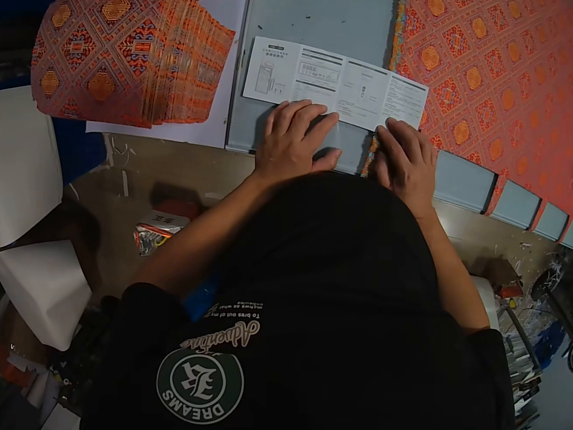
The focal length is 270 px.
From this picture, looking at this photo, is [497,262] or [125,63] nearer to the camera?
[125,63]

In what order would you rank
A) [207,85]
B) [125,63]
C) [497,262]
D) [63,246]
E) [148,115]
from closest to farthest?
1. [125,63]
2. [148,115]
3. [207,85]
4. [63,246]
5. [497,262]

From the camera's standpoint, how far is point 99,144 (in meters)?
1.319

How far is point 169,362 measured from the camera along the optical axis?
16.8 cm

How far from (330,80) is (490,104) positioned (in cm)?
30.4

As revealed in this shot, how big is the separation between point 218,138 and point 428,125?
13.86 inches

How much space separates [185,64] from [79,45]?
0.136 m

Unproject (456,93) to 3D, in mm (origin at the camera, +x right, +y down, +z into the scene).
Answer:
(290, -197, 346)

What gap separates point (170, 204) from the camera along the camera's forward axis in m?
1.563

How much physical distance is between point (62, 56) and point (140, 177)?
135.5 centimetres

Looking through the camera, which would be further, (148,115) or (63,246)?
(63,246)

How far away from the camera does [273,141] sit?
1.233 ft

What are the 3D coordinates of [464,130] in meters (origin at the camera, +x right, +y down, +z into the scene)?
(0.312, -0.141, 0.371)

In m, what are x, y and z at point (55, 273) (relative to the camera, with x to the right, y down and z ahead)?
(-1.298, 0.351, 1.075)

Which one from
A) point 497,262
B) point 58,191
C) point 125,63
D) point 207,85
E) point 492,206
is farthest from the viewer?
point 497,262

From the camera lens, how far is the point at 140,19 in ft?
0.587

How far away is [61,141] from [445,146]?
194.6 cm

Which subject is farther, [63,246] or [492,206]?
[63,246]

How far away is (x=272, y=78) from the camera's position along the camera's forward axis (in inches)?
14.36

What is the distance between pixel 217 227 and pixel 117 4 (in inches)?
12.43

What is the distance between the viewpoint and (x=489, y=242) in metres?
1.398

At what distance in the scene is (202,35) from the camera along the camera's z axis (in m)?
0.273

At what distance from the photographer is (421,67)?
1.106 feet
